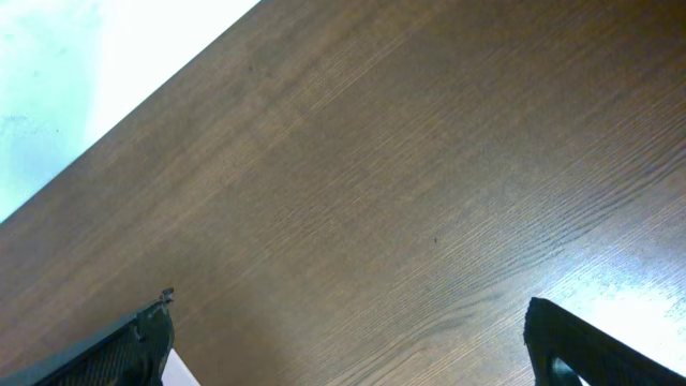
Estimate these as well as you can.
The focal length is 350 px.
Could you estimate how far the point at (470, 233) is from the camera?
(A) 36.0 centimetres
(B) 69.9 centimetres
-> A
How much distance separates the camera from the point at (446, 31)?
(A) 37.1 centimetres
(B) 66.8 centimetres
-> A
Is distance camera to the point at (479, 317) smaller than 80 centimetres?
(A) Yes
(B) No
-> A
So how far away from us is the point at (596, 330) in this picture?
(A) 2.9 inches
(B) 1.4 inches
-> A
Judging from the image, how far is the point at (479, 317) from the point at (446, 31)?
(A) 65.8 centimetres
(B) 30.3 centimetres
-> B
